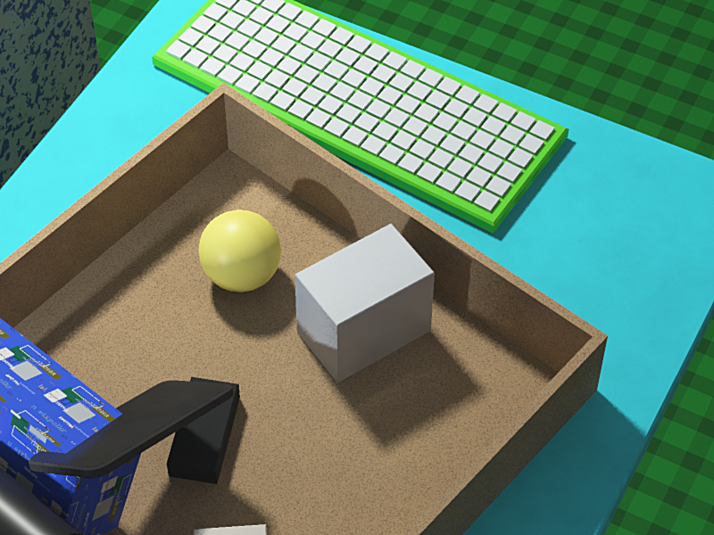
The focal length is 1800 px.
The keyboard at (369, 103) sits 1.59 m from the camera.
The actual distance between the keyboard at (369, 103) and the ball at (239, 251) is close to 0.23 m.
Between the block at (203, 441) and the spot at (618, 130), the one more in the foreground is the block at (203, 441).
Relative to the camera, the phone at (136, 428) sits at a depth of 1.27 m.
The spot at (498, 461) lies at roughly 1.31 m from the camera.
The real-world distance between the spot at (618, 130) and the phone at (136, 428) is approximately 0.55 m.
